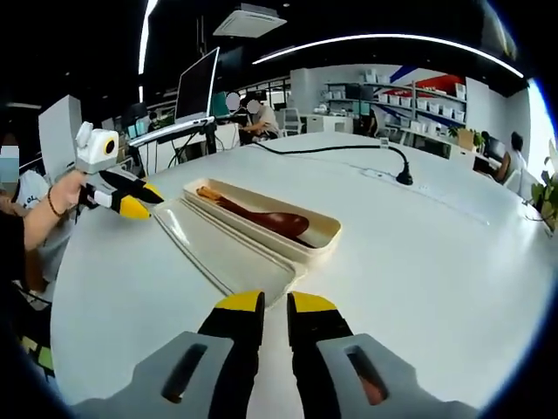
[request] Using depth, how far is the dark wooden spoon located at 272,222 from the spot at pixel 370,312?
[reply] They're about 12 centimetres apart.
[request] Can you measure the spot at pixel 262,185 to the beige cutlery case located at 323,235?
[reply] About 17 centimetres.
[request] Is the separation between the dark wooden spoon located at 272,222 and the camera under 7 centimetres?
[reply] No.
